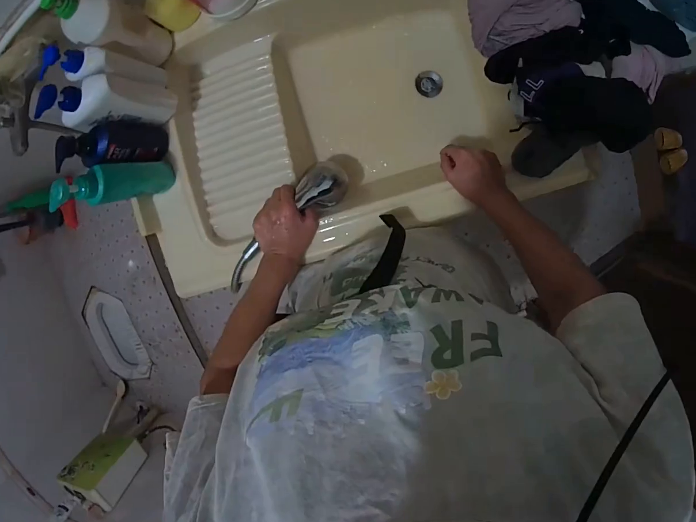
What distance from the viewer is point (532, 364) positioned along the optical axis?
0.223 m

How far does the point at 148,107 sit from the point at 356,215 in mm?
403

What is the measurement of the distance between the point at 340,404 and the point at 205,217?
19.23 inches

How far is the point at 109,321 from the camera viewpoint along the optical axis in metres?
1.460

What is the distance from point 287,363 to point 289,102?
587mm

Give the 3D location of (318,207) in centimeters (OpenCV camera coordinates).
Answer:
(-5.1, -9.1, 59.7)

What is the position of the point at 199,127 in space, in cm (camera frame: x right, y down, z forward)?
(-29.3, -24.7, 60.5)

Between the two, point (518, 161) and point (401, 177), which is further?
point (401, 177)

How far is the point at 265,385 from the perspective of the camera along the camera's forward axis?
0.868 ft

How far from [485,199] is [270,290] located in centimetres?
33.3

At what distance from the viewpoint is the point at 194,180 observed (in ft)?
1.978

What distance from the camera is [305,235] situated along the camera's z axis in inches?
22.03

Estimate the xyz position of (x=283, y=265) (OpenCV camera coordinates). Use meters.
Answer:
(-0.098, 0.007, 0.533)

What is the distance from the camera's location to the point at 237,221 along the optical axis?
609 mm

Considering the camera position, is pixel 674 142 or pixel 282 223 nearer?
pixel 282 223

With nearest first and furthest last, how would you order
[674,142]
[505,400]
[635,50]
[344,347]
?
[505,400]
[344,347]
[635,50]
[674,142]

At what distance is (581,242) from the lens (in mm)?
1238

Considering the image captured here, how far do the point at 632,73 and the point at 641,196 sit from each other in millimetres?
888

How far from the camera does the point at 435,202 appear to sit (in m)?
0.550

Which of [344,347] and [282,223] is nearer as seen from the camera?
[344,347]

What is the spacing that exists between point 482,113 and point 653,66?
1.358ft

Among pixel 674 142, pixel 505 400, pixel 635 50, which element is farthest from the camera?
pixel 674 142

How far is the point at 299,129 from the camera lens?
70.2 centimetres
